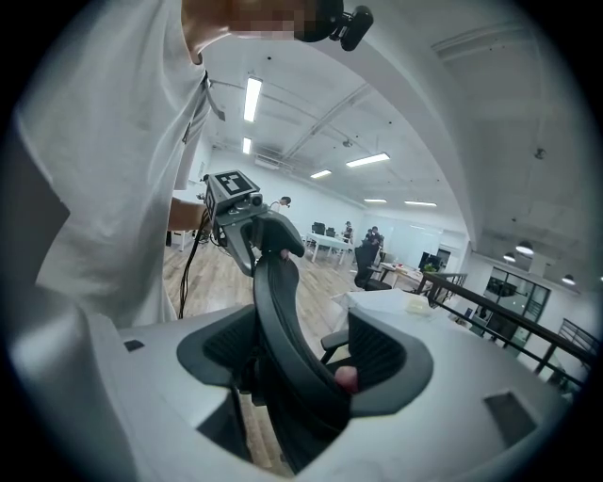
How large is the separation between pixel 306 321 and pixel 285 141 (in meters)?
4.808

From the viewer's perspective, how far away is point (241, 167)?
4.770m

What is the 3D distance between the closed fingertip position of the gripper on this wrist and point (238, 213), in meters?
0.167

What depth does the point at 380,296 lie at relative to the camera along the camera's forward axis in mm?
1083

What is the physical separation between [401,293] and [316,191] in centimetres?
509.8

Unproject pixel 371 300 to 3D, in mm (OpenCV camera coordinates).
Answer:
(527, 455, 973)

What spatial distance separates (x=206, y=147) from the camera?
146.70 inches

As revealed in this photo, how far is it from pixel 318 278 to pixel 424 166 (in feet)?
14.044

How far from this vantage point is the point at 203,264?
7.257 feet

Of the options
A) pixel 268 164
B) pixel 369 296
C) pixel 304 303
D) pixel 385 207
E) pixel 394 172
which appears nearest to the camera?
pixel 369 296

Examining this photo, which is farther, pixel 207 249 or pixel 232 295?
pixel 207 249

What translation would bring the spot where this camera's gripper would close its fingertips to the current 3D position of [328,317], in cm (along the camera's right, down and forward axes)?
(37.0, 101.9, 172.2)

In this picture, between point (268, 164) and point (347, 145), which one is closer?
point (347, 145)

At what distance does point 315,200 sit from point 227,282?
4.667 meters

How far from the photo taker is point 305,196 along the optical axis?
556.2cm

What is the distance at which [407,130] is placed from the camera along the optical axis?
2.153 metres

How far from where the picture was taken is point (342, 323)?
3.279ft

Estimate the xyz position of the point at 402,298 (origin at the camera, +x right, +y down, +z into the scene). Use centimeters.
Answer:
(93.3, 53.9, 111.0)

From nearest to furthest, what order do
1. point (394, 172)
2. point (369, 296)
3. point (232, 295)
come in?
1. point (369, 296)
2. point (232, 295)
3. point (394, 172)

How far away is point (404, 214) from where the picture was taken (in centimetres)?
514.5

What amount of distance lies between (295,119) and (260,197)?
12.726ft

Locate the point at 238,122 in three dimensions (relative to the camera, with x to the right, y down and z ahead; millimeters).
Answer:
(-1764, -3293, 3092)

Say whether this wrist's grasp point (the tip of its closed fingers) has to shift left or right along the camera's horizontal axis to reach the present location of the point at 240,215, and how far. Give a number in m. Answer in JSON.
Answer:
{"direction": "left", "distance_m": 0.088}

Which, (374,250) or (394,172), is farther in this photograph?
(394,172)

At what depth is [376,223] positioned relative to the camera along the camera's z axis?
589.6 centimetres

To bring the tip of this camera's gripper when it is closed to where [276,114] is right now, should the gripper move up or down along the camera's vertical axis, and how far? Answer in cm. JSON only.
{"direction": "up", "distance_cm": 309.3}

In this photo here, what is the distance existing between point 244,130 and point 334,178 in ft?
12.760
